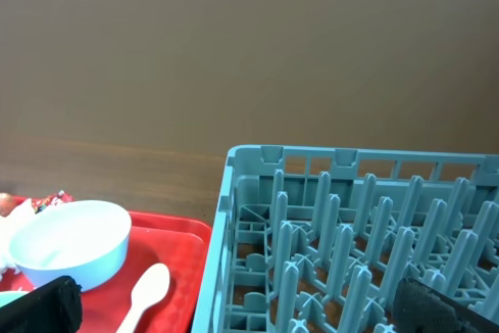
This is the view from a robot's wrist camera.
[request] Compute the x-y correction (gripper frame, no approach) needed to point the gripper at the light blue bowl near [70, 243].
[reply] 0.195 metres to the left / 0.165 metres down
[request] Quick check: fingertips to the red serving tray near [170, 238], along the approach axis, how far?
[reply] 0.267 metres
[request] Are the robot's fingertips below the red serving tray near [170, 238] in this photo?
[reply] yes
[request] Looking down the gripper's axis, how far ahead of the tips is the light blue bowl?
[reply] 0.242 metres
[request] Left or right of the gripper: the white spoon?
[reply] left
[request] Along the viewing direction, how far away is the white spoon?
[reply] 0.322 metres
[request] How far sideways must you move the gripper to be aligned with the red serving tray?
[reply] 0.083 metres to the left
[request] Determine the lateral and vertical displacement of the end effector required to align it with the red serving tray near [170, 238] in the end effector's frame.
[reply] 0.083 metres to the left / 0.175 metres down
